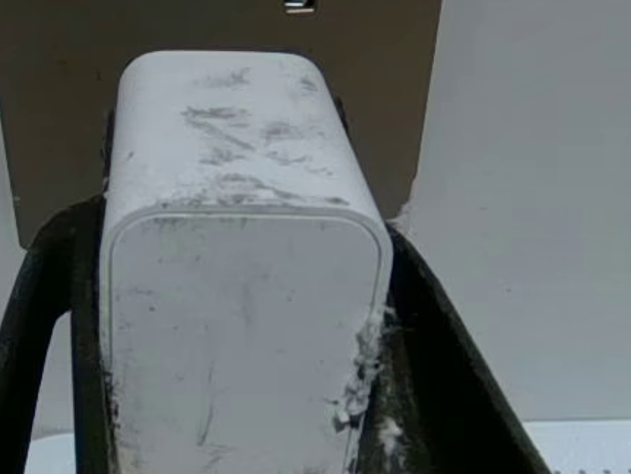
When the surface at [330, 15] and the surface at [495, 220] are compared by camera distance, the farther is the surface at [495, 220].
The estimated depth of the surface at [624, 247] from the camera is 23.9 centimetres.
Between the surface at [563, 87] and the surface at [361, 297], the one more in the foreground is the surface at [361, 297].
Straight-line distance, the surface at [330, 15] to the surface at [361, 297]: 9.9 centimetres.
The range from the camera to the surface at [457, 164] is 21.9 centimetres.
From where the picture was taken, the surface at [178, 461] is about 10.7 centimetres away.
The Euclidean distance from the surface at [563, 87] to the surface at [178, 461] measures 13.7 centimetres.
